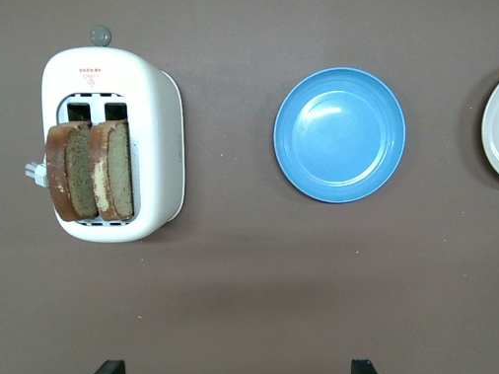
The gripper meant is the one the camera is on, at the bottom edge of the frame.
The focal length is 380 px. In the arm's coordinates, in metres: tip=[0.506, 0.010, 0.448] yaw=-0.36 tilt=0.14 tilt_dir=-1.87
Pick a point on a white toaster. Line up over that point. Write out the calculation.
White toaster: pixel (157, 130)
Where the gripper would land: (254, 198)
Offset right in the picture ≈ -0.107 m
Offset up in the picture ≈ 0.105 m
Picture right, in the arm's axes = (cos(yaw), sin(yaw)) = (cos(-0.36), sin(-0.36)) = (0.936, -0.352)
Picture up, in the arm's axes = (-sin(yaw), cos(yaw)) = (0.352, 0.936)
Move = offset right × picture right + offset up × picture up = -0.107 × (0.936, -0.352) + 0.105 × (0.352, 0.936) = (-0.063, 0.136) m
New position = tip + move = (0.506, 0.010) + (-0.063, 0.136) = (0.443, 0.146) m
Distance to move = √((-0.063)² + 0.136²) = 0.150 m
Already lined up (within 0.02 m)? 0.150 ≥ 0.02, so no
